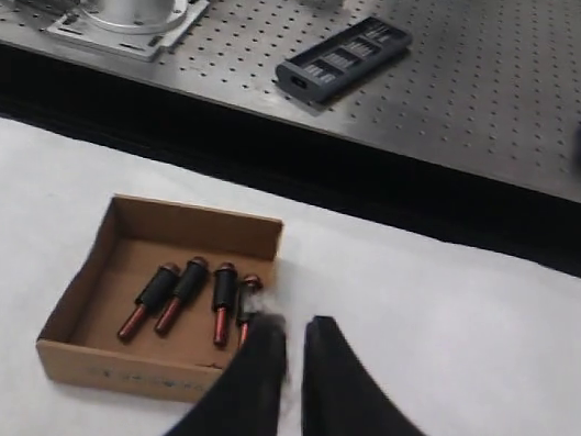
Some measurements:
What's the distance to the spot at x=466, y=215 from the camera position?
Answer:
Approximately 55.9 cm.
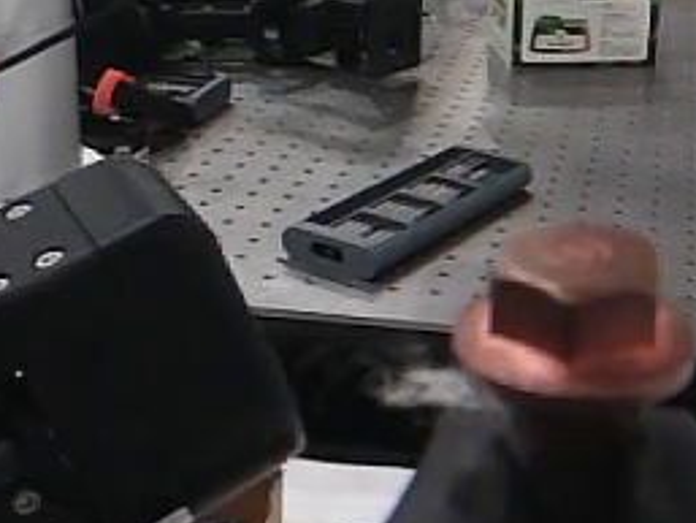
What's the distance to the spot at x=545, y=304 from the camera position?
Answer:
Approximately 9.4 cm.
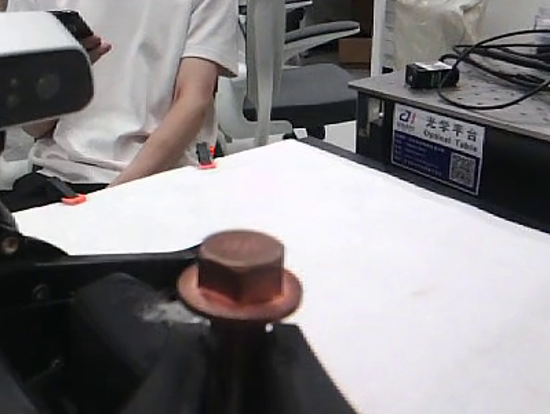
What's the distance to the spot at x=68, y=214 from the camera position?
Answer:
Approximately 60.2 cm.
